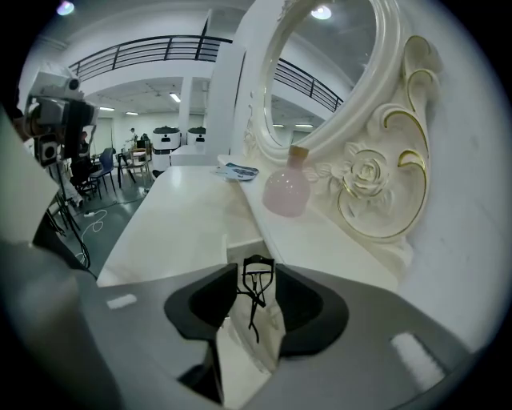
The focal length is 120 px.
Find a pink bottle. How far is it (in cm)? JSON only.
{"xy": [286, 192], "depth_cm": 17.9}
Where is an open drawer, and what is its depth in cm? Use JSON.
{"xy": [239, 246], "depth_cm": 15.0}
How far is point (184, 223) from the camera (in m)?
0.27
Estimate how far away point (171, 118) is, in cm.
369.8
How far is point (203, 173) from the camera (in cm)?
58.3
